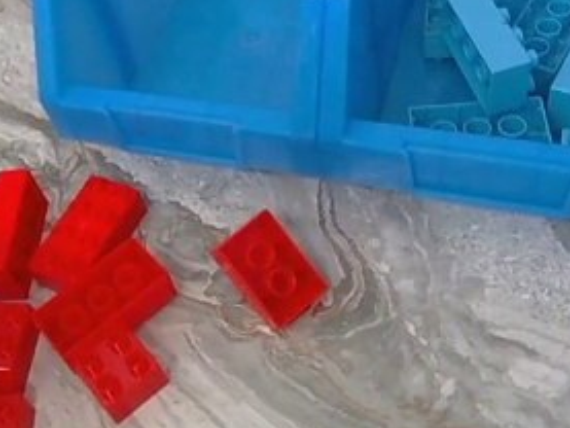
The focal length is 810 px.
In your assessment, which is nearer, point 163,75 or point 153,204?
point 153,204

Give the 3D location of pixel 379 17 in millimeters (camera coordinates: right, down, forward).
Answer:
(46, -98, 405)

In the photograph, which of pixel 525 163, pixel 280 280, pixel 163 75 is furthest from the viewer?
pixel 163 75

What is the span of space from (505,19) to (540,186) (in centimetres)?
9.3

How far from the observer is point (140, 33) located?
19.11 inches

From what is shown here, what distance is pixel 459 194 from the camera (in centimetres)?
38.3

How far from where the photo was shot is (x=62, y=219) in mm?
412

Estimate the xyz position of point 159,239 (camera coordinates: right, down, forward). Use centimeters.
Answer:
(-6.7, 1.4, 42.2)

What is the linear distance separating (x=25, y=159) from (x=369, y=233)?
8.23 inches

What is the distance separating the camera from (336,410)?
35.7cm

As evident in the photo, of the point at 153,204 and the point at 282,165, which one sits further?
the point at 153,204

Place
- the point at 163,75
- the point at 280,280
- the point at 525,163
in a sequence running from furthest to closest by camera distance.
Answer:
the point at 163,75 → the point at 280,280 → the point at 525,163

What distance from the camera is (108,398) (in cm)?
35.3

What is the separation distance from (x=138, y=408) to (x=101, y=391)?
0.02 metres

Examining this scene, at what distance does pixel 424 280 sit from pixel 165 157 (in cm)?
14.9

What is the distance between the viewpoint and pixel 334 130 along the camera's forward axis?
37.2 cm

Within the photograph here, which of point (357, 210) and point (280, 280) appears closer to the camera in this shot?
point (280, 280)

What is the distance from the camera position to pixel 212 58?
0.49 meters

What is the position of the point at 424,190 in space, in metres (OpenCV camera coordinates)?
(0.065, -0.011, 0.389)

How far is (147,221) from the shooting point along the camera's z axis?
0.43 meters

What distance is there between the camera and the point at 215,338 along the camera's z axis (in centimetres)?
38.4

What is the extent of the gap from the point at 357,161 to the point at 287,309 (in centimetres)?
7.6

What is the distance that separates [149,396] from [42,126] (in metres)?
0.20
